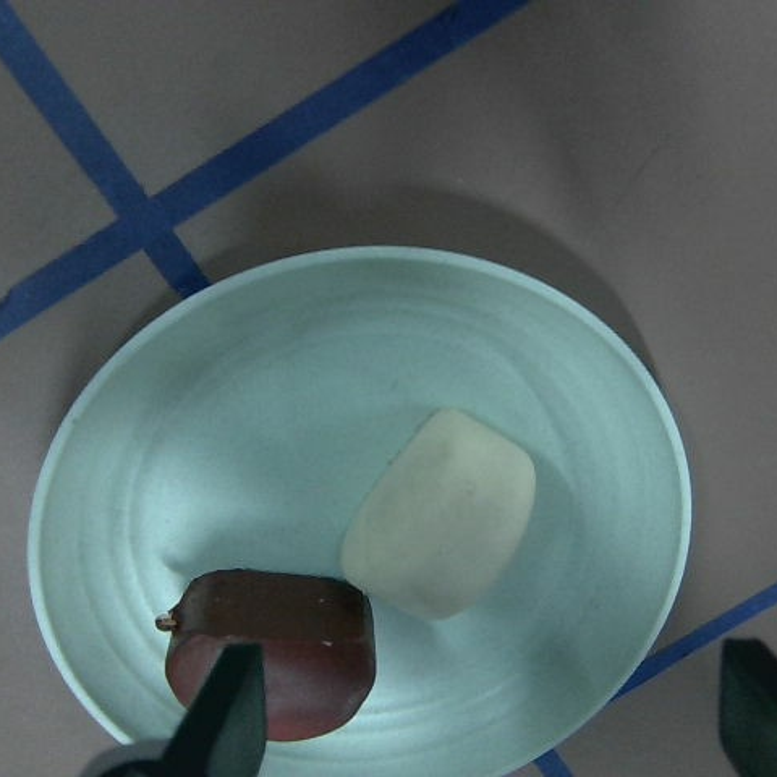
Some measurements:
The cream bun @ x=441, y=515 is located 0.074 meters from the end effector's fingertips.
